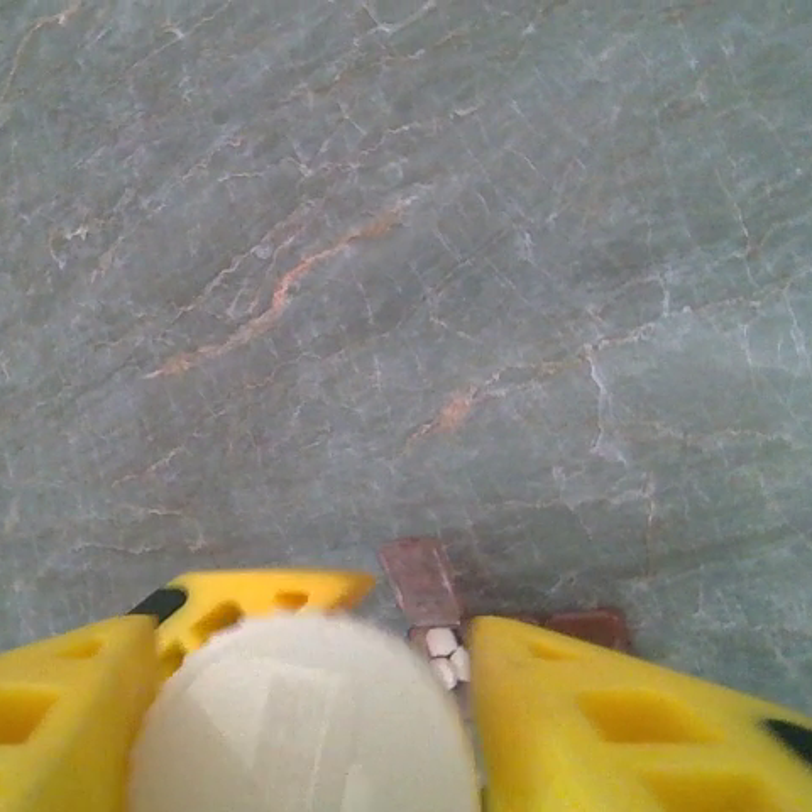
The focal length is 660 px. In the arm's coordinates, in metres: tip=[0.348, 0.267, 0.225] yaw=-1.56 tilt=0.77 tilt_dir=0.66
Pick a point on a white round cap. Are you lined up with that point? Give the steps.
White round cap: pixel (298, 711)
Spot straight below the gripper: (317, 649)
Error right in the picture ≈ 0.007 m, ignoring height (the point only appears left of the landing spot because of the viewpoint)
Error up in the picture ≈ -0.003 m
Picture right, in the arm's axes = (cos(yaw), sin(yaw)) = (cos(-1.56), sin(-1.56)) = (0.011, -1.000)
Picture up, in the arm's axes = (-sin(yaw), cos(yaw)) = (1.000, 0.011)
Move = error right × picture right + error up × picture up = 0.007 × (0.011, -1.000) + (-0.003) × (1.000, 0.011) = (-0.003, -0.007) m
New position = tip + move = (0.348, 0.267) + (-0.003, -0.007) = (0.345, 0.260) m
Length of the move = √((-0.003)² + (-0.007)²) = 0.008 m
Lined up (within 0.02 m)? 0.008 < 0.02, so yes
